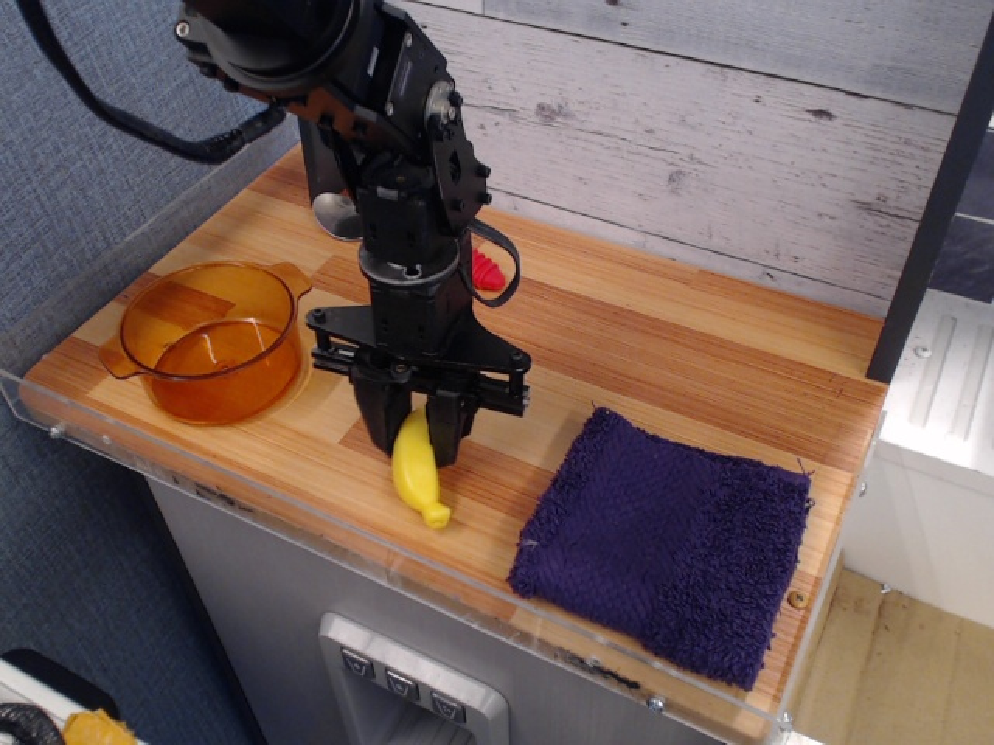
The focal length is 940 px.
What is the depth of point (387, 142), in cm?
31.6
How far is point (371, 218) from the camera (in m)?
0.36
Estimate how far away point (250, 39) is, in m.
0.25
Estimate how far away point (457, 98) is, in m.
0.33
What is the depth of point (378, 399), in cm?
41.9
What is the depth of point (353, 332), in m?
0.41
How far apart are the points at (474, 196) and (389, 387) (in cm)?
10.2
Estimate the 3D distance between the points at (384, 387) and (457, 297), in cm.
5.3
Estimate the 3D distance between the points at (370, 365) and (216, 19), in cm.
19.7
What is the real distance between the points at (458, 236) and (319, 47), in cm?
12.6
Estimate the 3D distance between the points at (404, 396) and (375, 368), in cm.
3.6
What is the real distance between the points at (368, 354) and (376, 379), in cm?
1.2
